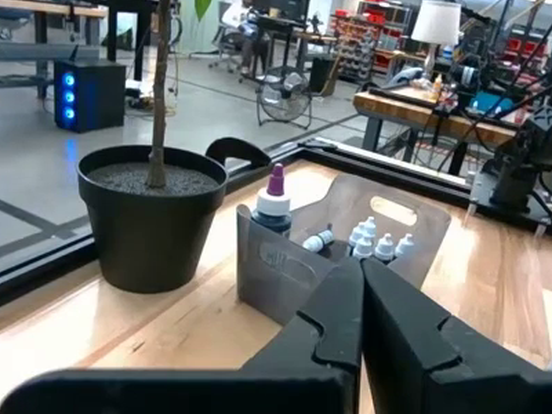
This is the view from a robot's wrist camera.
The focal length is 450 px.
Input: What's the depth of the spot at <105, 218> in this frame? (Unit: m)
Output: 0.36 metres.
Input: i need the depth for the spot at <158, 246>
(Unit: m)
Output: 0.37 metres.
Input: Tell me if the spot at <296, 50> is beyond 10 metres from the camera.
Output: No.
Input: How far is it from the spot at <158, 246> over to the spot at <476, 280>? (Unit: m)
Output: 0.32 metres.
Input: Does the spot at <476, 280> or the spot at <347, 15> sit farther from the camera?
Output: The spot at <347, 15>.
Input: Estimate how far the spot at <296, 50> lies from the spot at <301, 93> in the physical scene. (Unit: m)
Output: 0.81 metres.
